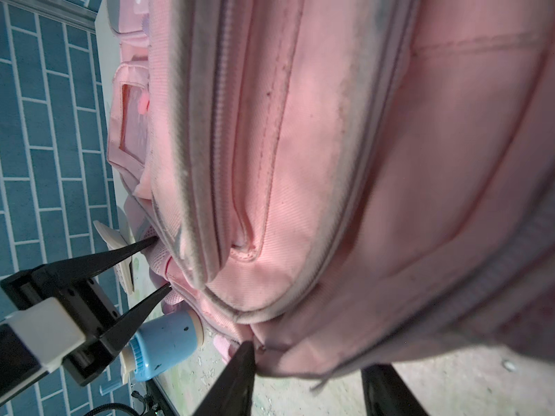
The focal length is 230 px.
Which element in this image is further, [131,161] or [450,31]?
[131,161]

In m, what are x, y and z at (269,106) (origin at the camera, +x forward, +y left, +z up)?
(0.086, 0.002, 0.034)

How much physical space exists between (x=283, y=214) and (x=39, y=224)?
72.4 centimetres

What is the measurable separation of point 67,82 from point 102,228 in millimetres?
335

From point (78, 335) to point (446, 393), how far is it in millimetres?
251

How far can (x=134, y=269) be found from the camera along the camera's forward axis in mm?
553

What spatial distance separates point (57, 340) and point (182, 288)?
0.278 feet

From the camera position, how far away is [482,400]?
0.304ft

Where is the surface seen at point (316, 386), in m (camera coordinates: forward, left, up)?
(0.166, -0.029, -0.124)

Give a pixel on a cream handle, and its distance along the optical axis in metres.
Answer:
[127, 362], 0.267 metres

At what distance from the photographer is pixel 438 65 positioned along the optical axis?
6.2cm

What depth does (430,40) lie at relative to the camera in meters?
0.06

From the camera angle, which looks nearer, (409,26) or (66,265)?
(409,26)

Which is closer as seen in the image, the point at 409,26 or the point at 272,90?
the point at 409,26

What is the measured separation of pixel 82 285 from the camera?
231 mm

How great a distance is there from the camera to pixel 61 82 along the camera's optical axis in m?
0.61

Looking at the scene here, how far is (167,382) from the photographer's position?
17.70 inches

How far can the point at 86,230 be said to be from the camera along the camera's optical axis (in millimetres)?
640
